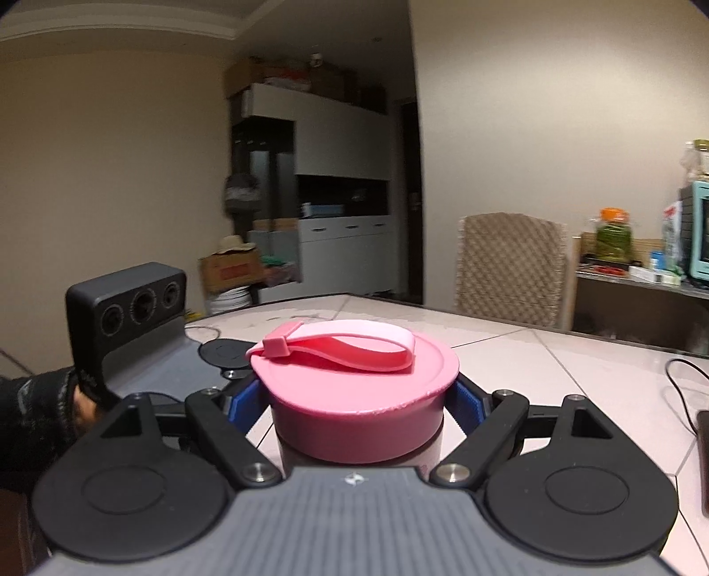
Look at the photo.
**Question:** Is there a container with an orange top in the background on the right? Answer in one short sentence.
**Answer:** Yes, a container with an orange top stands in the background on the right.

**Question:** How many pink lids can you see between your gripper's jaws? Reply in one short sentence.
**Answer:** There is one pink lid between my jaws.

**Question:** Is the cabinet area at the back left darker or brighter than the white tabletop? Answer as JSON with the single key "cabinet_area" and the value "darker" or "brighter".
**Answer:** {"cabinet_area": "darker"}

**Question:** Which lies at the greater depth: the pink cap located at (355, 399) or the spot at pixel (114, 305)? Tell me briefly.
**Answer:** The spot at pixel (114, 305), it's more distant.

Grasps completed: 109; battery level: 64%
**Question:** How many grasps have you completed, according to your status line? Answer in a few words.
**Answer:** 109 grasps

